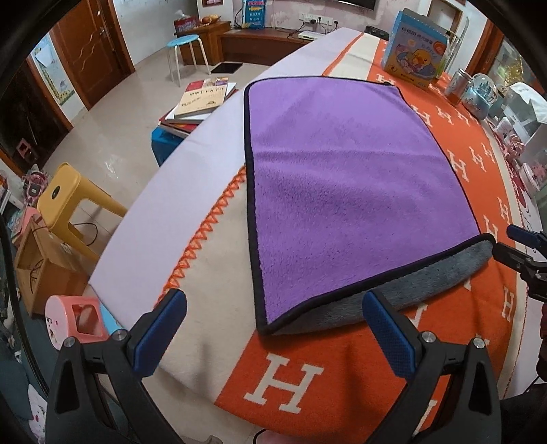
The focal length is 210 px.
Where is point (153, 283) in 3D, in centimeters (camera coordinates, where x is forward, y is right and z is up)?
(15.8, -10.3, -4.6)

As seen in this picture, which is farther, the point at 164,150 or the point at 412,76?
the point at 164,150

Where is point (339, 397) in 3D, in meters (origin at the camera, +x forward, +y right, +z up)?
(0.125, 0.055, -0.135)

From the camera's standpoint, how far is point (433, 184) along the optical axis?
0.201 metres

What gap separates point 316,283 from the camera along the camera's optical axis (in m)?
0.157

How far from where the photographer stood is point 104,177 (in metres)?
1.146

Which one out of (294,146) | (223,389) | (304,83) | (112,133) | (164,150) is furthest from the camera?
(112,133)

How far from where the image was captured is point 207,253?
169mm

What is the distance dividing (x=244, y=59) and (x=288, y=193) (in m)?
2.341

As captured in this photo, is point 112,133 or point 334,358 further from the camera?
point 112,133

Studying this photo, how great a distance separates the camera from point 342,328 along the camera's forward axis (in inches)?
5.83

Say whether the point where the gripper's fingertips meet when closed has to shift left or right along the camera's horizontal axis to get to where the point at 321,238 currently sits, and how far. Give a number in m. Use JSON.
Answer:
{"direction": "right", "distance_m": 0.041}

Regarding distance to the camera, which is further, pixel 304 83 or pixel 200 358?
pixel 304 83

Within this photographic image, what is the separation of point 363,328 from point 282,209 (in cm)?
12.3

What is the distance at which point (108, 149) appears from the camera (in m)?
1.255

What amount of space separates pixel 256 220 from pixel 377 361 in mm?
161

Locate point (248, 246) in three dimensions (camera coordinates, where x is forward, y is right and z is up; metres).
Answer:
(0.172, -0.019, -0.013)

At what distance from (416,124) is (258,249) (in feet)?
1.033

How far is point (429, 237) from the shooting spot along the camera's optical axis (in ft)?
0.570

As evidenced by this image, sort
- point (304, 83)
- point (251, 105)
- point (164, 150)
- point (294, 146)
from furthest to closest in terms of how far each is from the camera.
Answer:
point (164, 150) → point (304, 83) → point (251, 105) → point (294, 146)

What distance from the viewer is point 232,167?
203mm

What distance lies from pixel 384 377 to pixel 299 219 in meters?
0.161

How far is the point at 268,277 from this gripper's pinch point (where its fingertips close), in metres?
0.027

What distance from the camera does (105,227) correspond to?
984 millimetres

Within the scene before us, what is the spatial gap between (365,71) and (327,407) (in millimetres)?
548

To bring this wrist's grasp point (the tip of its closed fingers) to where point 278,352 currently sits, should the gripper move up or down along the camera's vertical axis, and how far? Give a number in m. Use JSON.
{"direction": "down", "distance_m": 0.057}

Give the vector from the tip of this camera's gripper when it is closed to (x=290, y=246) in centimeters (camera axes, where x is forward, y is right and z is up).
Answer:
(3.7, 1.5, 2.3)
